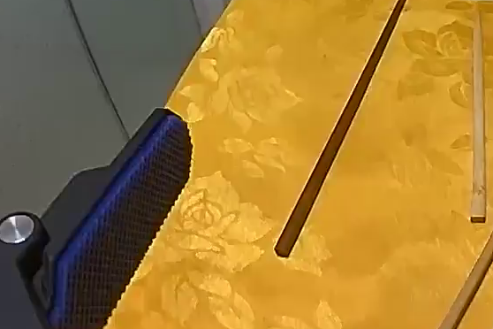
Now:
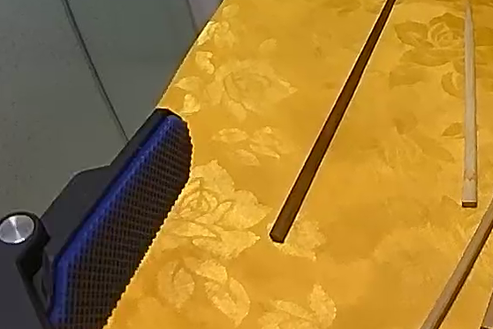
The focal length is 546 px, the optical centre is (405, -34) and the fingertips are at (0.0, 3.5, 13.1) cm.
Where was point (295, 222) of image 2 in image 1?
[301, 236]
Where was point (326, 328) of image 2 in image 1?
out of view
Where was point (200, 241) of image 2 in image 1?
[204, 255]
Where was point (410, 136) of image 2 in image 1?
[418, 149]
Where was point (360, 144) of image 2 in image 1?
[367, 157]
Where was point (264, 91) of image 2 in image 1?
[269, 100]
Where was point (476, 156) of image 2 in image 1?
[485, 168]
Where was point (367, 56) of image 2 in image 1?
[374, 64]
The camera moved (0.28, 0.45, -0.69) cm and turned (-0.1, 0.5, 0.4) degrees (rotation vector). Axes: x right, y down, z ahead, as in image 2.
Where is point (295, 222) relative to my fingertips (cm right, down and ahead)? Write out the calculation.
Match in image 1: (301, 236)
Lens distortion: too large to triangulate
Estimated depth ≈ 25.8 cm
Right of the camera ≈ -5.7 cm
Down from the camera ≈ 13.4 cm
Offset = (right, down, depth) - fingertips = (-5.7, 13.4, 25.8) - (0.0, 3.5, 13.1) = (-5.7, 9.9, 12.7) cm
Is that point where the fingertips would close? no
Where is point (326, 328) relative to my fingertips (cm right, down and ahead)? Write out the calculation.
Match in image 1: out of view, so can't triangulate
Estimated depth ≈ 20.3 cm
Right of the camera ≈ -3.5 cm
Down from the camera ≈ 16.2 cm
Offset = (right, down, depth) - fingertips = (-3.5, 16.2, 20.3) - (0.0, 3.5, 13.1) = (-3.5, 12.7, 7.2) cm
Is that point where the fingertips would close? no
